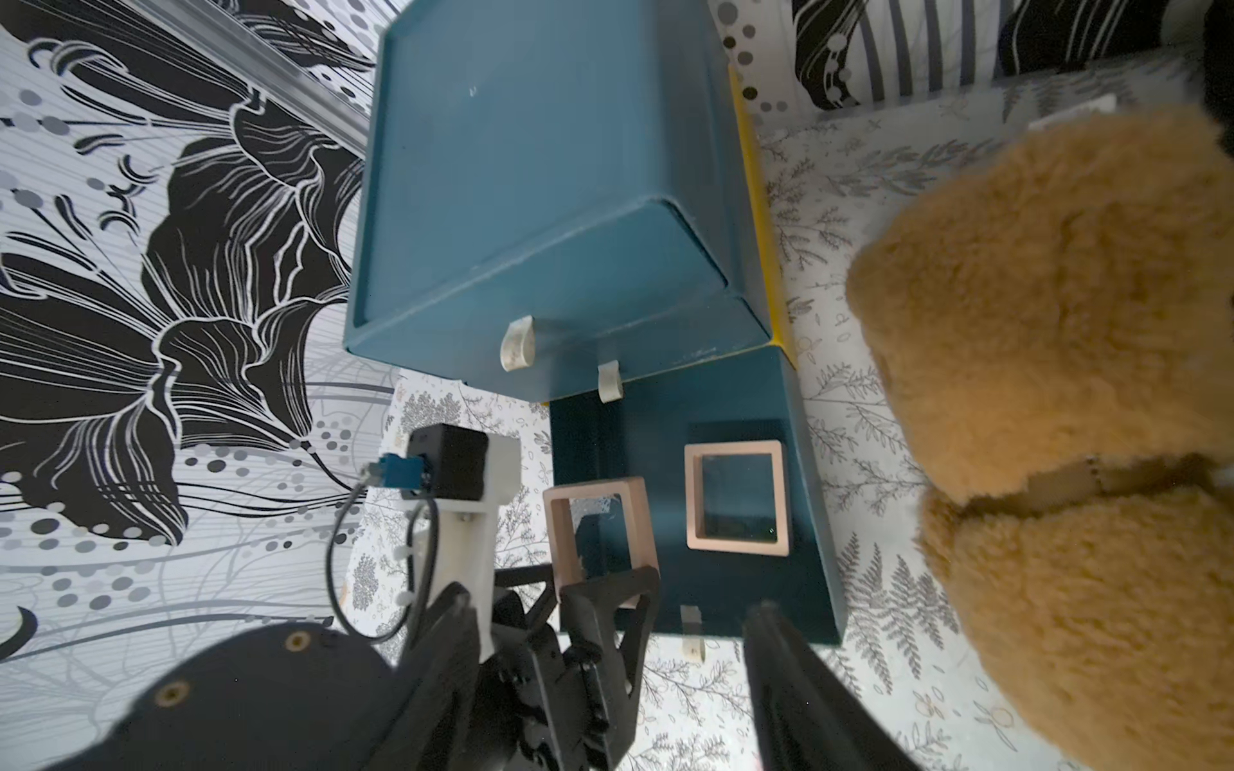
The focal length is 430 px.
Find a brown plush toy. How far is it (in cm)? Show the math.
Pixel: (1038, 293)
Opposite edges: (1040, 132), (1040, 732)
Size in the image = 732 - 132 = 600 px
True size ~ 21.7 cm
Distance from the camera = focal length * true size / size in the image = 430 * 21.7 / 600 = 15.6 cm
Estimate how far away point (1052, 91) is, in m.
0.27
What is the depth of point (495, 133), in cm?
19.2
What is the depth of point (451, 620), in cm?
8.6
